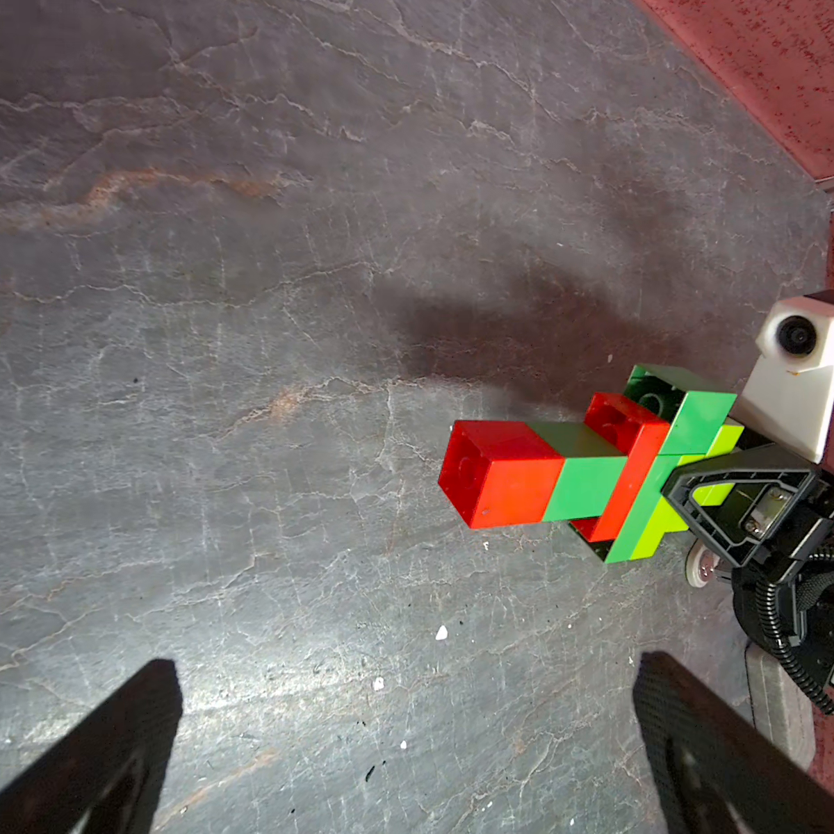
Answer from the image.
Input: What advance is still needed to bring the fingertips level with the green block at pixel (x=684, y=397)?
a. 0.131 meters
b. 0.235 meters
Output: a
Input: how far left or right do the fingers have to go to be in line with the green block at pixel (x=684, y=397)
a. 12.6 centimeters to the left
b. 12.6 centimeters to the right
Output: b
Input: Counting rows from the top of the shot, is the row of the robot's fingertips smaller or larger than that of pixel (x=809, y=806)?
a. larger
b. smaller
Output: b
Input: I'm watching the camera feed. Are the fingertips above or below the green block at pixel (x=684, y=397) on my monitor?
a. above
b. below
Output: b
